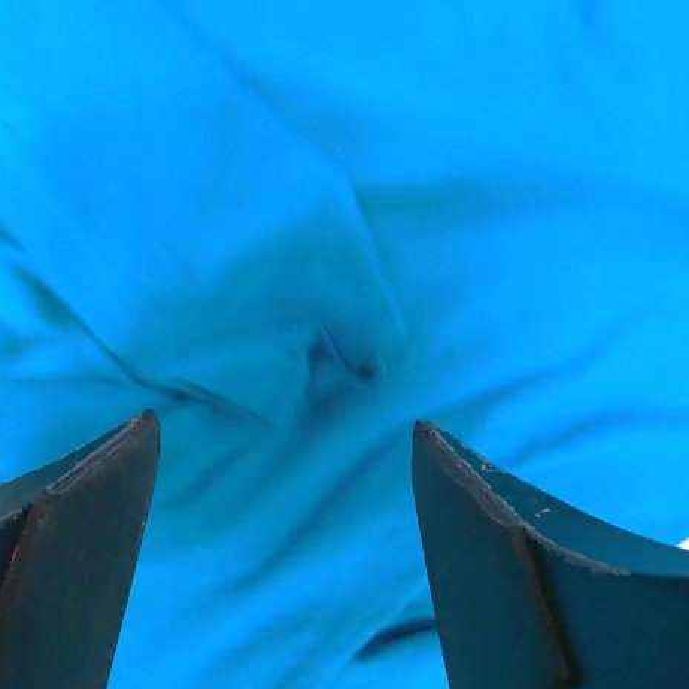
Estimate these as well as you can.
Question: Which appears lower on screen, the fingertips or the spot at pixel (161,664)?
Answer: the spot at pixel (161,664)

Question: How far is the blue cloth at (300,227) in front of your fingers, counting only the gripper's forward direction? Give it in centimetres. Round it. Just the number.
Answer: 9

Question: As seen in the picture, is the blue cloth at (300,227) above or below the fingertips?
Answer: above

